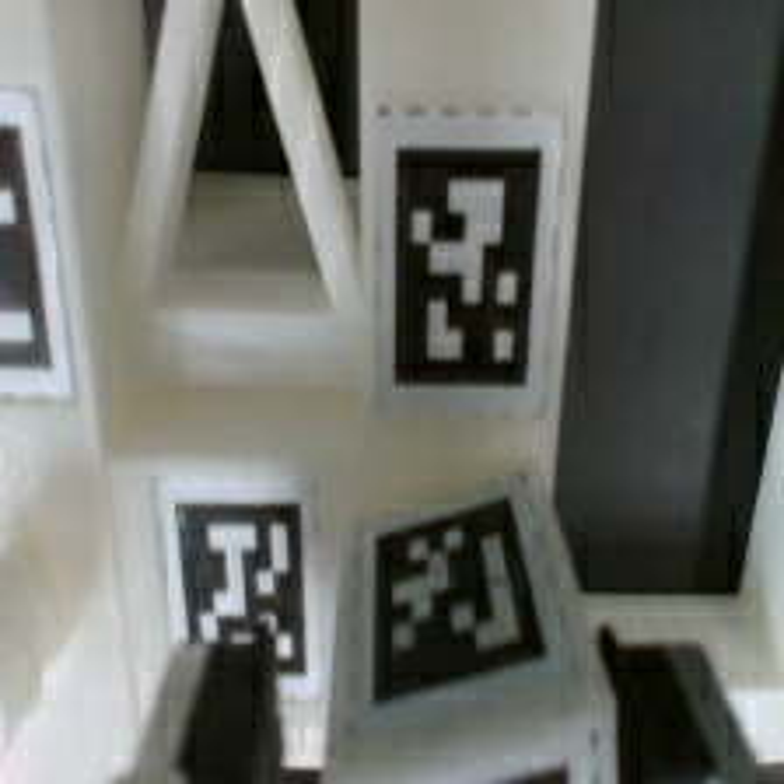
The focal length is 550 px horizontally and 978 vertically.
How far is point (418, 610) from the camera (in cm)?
7.9
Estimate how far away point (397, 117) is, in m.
0.08
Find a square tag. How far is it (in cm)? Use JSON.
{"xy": [239, 558], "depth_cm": 10.5}
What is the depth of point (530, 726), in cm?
6.5
